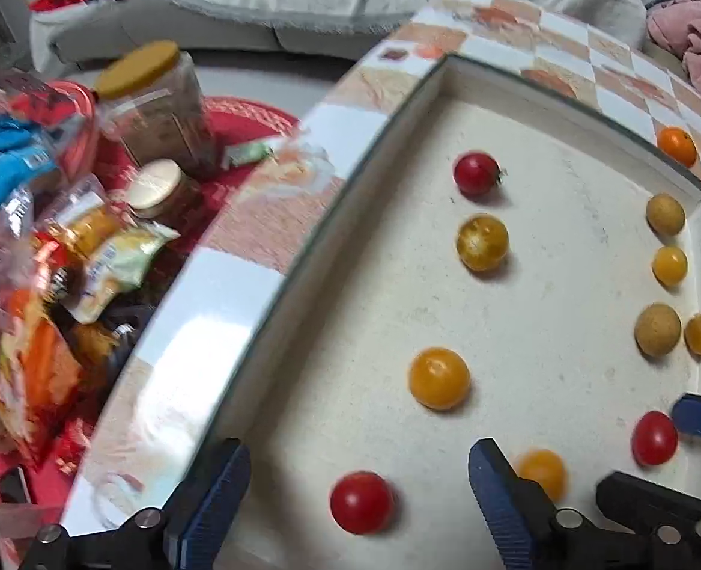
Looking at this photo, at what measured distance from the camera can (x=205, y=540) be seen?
0.065m

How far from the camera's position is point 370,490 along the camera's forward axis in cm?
9.9

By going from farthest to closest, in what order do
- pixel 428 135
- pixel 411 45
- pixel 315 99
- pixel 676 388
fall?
1. pixel 315 99
2. pixel 411 45
3. pixel 428 135
4. pixel 676 388

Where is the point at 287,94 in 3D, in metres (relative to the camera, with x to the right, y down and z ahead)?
(-0.211, -0.651, 1.128)

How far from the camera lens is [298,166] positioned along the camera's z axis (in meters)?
0.197

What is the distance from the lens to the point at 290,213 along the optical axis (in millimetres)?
180

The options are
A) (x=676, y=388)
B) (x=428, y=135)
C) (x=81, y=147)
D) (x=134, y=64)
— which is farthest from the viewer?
(x=81, y=147)

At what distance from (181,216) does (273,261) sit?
0.916 feet

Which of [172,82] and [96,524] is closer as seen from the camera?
[96,524]

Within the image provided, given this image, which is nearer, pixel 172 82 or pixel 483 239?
pixel 483 239

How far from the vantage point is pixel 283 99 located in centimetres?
111.7

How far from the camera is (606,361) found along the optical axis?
0.444 ft

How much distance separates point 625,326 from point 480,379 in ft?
0.280

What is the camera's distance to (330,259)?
0.497 ft

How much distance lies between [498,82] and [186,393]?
248mm

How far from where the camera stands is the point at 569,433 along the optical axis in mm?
122

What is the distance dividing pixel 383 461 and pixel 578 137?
0.230 metres

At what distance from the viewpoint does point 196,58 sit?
1351 millimetres

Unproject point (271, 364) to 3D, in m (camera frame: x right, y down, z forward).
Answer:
(-0.029, 0.028, 0.130)

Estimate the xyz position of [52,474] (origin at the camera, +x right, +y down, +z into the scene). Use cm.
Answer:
(-28.4, 16.0, 22.8)

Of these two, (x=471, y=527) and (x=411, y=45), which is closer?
(x=471, y=527)

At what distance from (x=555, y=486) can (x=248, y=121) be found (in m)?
0.576

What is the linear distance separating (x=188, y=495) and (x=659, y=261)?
233 millimetres
